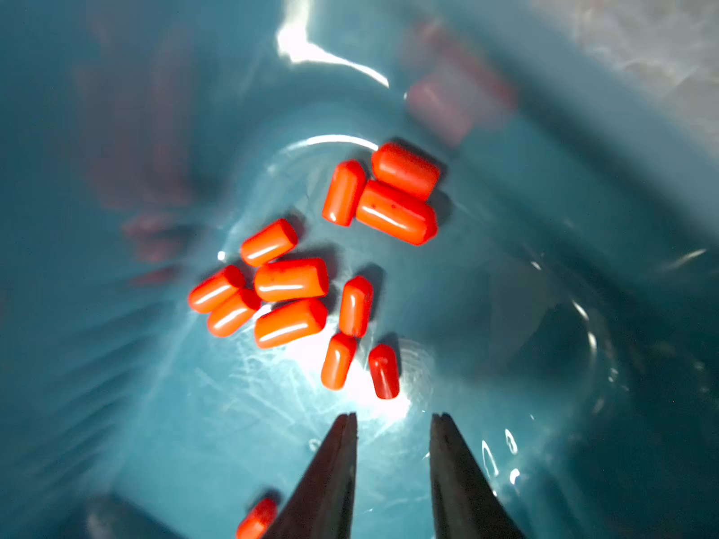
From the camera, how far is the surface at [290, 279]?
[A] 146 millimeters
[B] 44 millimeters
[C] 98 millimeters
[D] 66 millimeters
[C] 98 millimeters

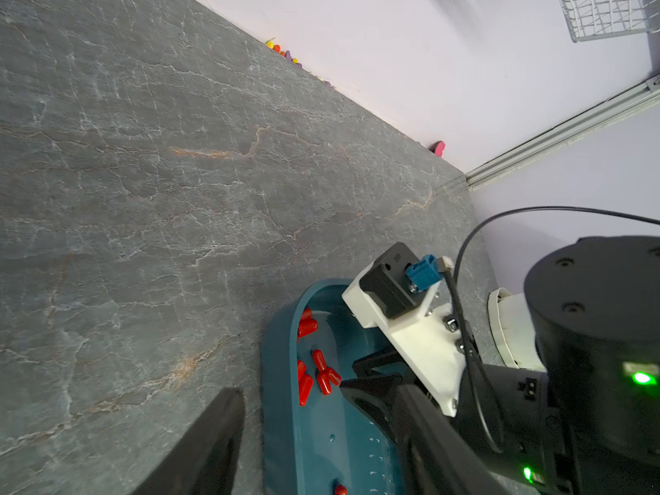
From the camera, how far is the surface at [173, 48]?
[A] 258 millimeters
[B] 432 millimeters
[A] 258 millimeters

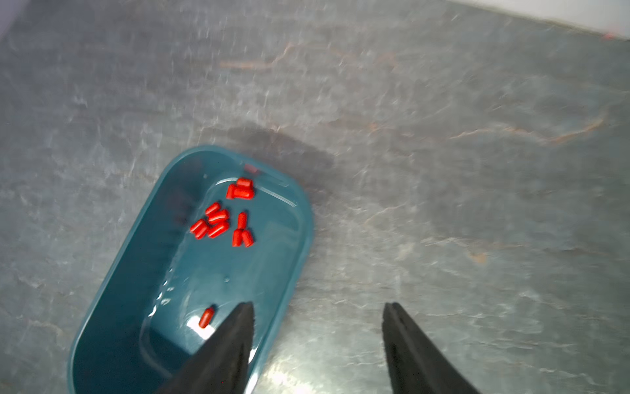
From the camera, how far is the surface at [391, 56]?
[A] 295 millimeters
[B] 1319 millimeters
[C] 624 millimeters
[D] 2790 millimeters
[A] 295 millimeters

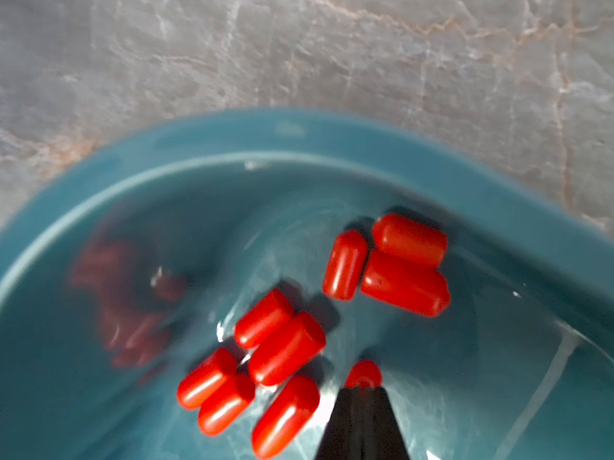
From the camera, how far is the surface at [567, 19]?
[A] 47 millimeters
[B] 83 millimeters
[B] 83 millimeters

